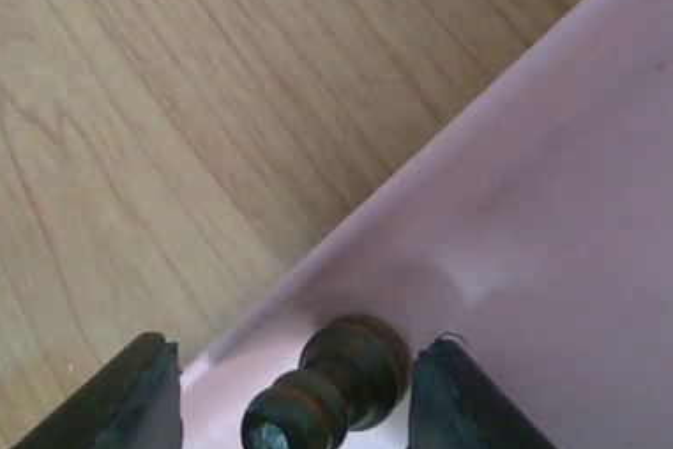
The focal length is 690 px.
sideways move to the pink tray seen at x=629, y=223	4 centimetres to the right
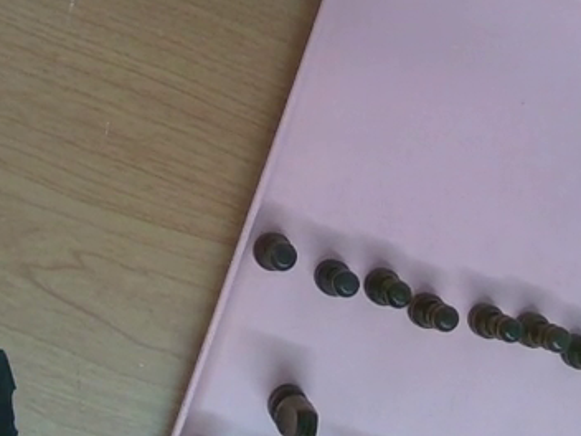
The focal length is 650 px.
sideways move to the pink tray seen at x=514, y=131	10 centimetres to the right
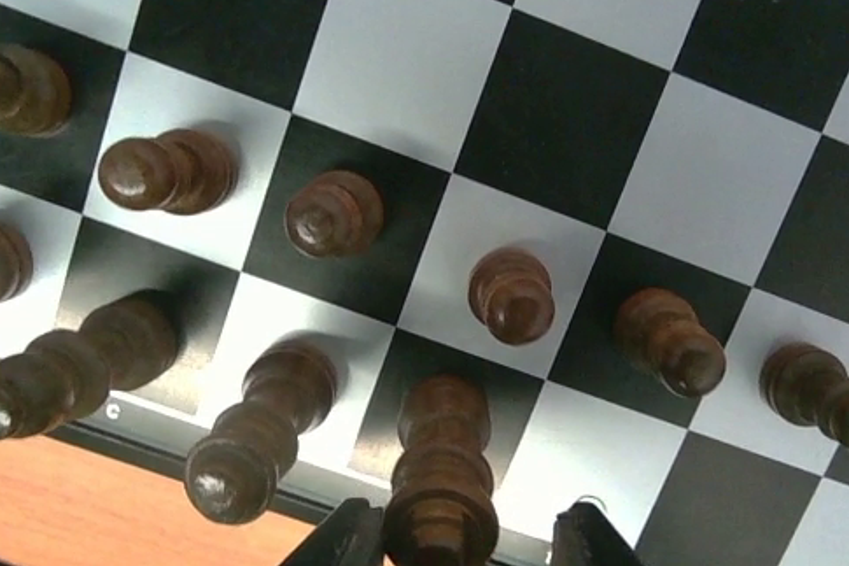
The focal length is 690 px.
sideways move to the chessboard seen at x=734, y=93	5 centimetres to the right
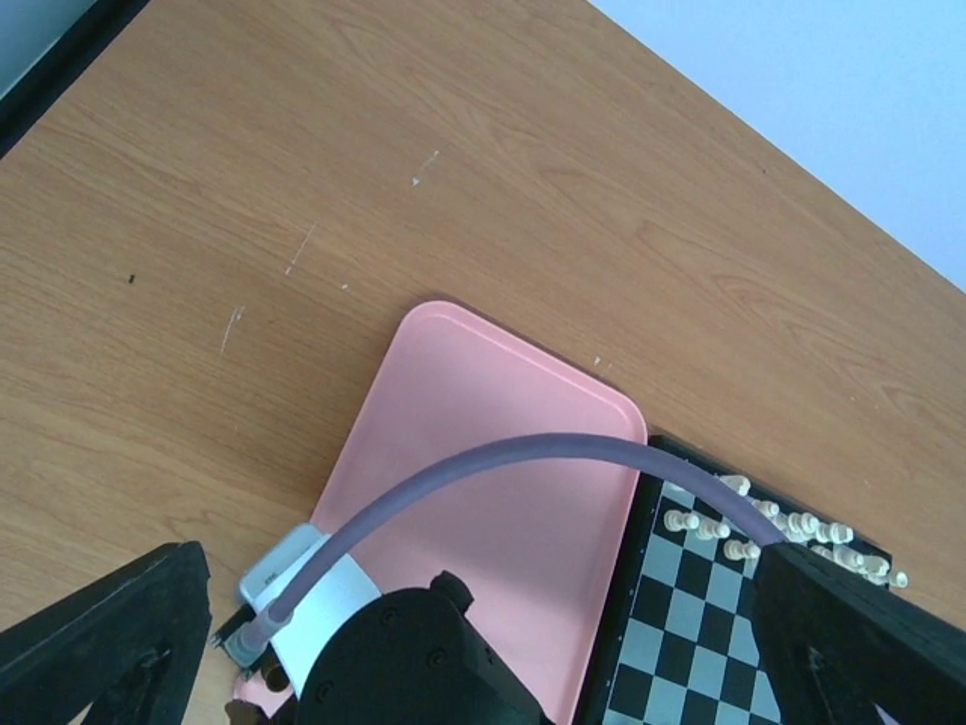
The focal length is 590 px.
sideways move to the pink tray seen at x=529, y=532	4 centimetres to the right
